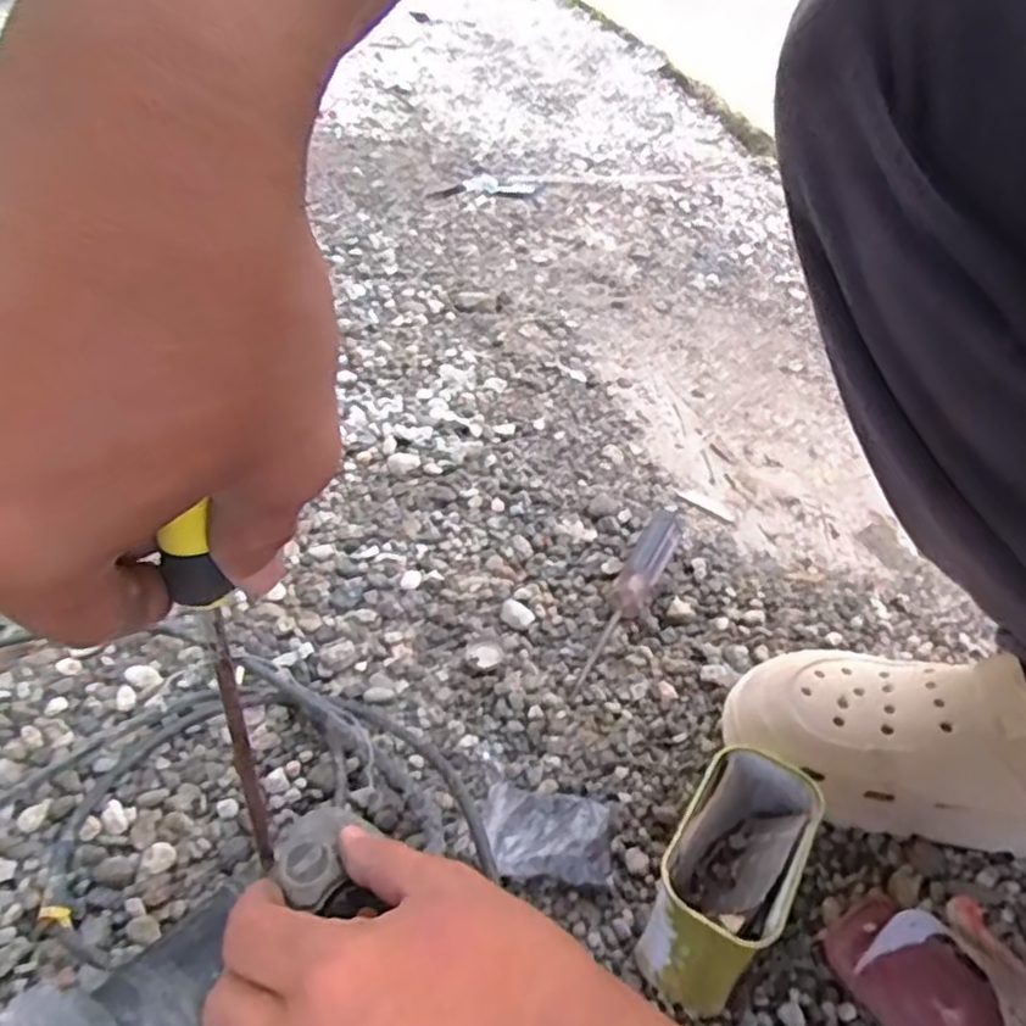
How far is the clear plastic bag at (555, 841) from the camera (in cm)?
43.6
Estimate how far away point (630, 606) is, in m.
0.567
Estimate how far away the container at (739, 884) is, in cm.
39.1
